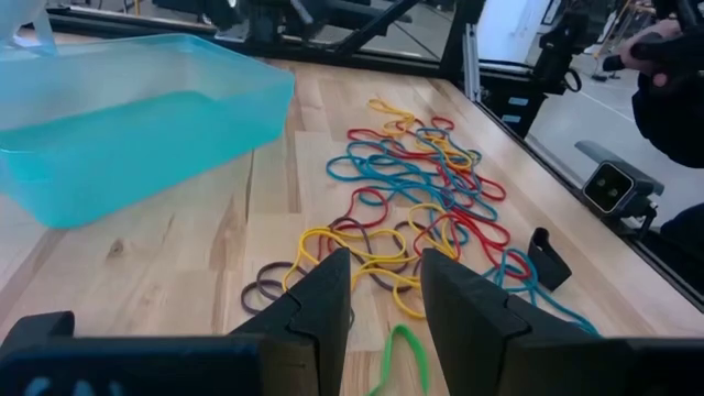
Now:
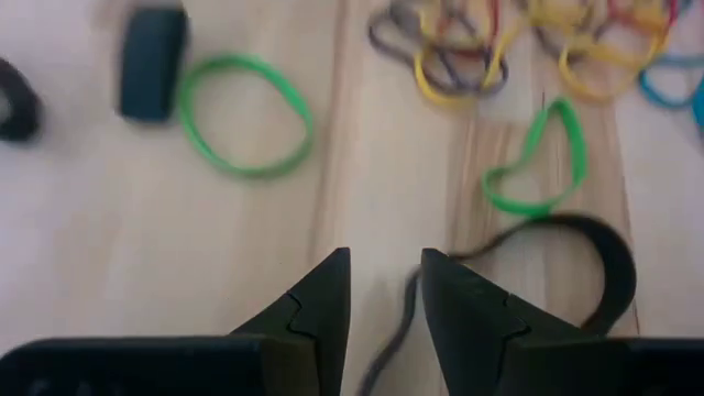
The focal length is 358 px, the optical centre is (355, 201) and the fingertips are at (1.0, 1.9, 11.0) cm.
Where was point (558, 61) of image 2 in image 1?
[392, 294]
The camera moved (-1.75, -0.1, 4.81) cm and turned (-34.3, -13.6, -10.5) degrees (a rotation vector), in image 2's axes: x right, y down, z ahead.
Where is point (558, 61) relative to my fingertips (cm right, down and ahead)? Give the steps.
Match in image 1: (392, 294)
Lens distortion: small
Without the rotation = (392, 294) rotated by (34.3, 13.6, 10.5) degrees = (488, 86)
Parallax in x = 488 - 558 = -70 px
Pixels from centre = 488 - 355 = 133 px
Depth = (focal length × move right - pixels from centre × move ahead) / parallax = (358 × (-1.75) - 133 × 4.81) / (-70) = (-626.5 - 639.73) / (-70) = -1266.23 / (-70) = 18.1 cm
Right of the camera ≈ 10.4 cm
Down from the camera ≈ -7.2 cm
From the fingertips = (right, down, depth) - fingertips = (10.4, -7.2, 18.1) - (1.0, 1.9, 11.0) = (9.4, -9.1, 7.1) cm
Would closing now pinch that exact spot? no
